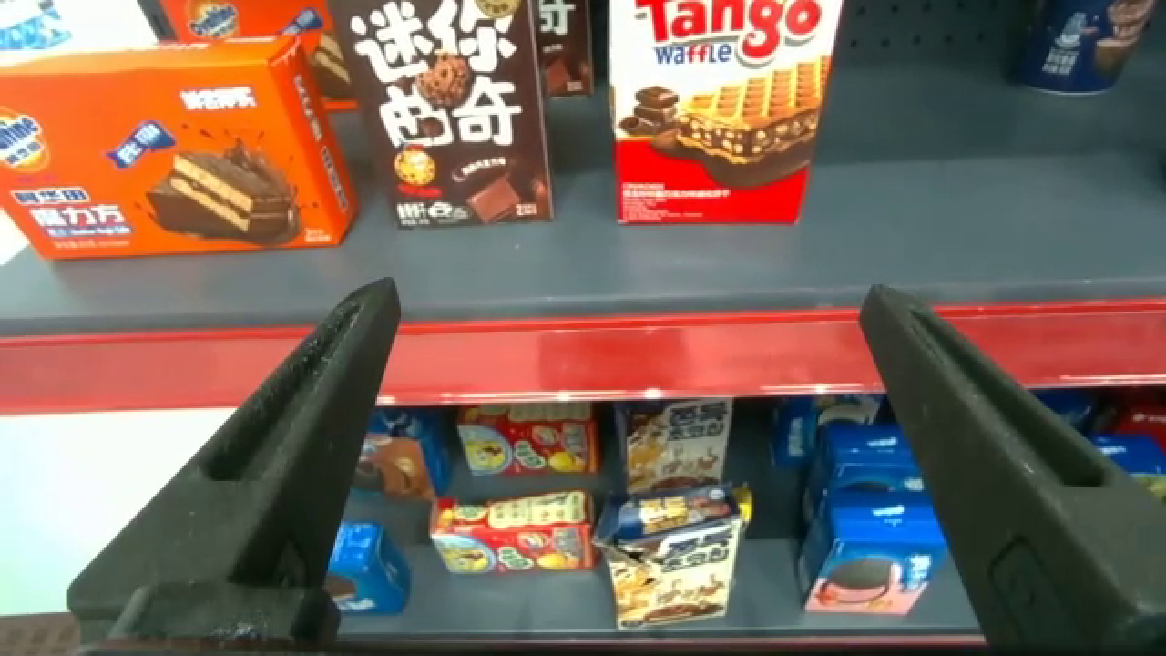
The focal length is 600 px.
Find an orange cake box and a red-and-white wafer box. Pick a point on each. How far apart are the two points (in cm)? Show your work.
Orange cake box: at (173, 146), depth ≈ 27.4 cm
Red-and-white wafer box: at (720, 108), depth ≈ 27.2 cm
Difference in the image plane ≈ 25.5 cm
Depth difference = 27.4 − 27.2 = 0.2 cm
Distance = √(difference in the image plane² + depth difference²) = √(25.5² + 0.2²) = 25.5 cm
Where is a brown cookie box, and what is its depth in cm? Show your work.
Position in the image: (449, 108)
Opposite edges: (364, 116), (542, 101)
Apparent size = √((542 − 364)² + (116 − 101)²) = 179 px
Actual size ≈ 8.6 cm
Depth = focal length × actual size ÷ apparent size = 600 × 8.6 ÷ 179 = 28.8 cm
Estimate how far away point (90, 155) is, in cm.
27.6
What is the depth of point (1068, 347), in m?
0.26
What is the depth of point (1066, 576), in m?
0.07
